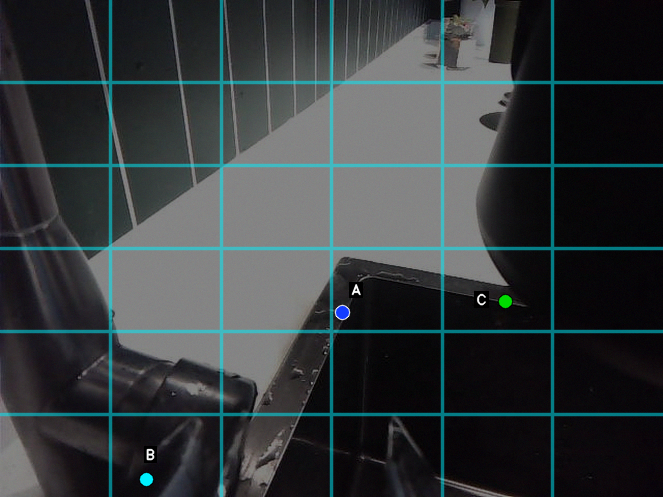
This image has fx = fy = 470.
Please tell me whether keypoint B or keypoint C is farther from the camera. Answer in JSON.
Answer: {"estimate": "keypoint C"}
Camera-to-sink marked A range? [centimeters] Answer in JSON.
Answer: {"estimate_cm": 33.8}
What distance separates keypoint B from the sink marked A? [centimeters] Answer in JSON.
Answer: {"estimate_cm": 26.2}
